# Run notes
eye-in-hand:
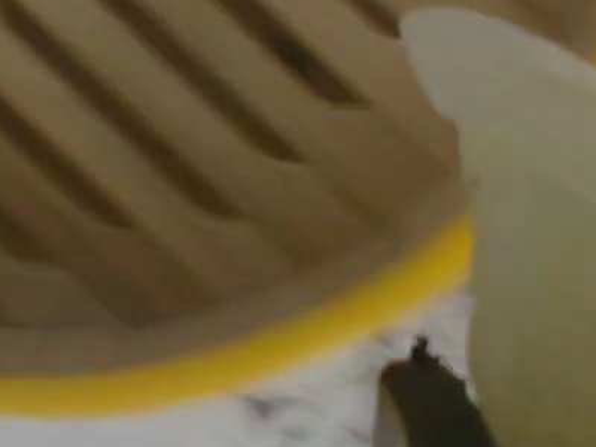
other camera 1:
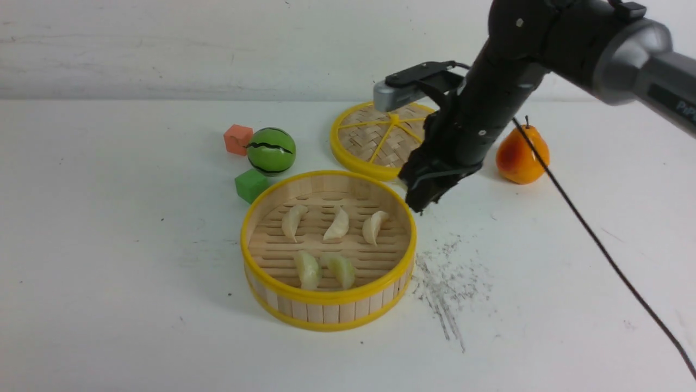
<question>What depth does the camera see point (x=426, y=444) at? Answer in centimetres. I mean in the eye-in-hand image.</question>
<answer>10.6 cm</answer>
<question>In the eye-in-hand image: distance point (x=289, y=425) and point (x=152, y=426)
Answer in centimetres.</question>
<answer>2.5 cm</answer>
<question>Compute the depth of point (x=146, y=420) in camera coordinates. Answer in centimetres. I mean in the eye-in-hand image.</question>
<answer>25.4 cm</answer>
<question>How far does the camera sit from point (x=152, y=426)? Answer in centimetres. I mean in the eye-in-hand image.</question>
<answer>25.4 cm</answer>
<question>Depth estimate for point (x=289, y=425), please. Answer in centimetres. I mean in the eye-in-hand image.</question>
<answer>25.5 cm</answer>
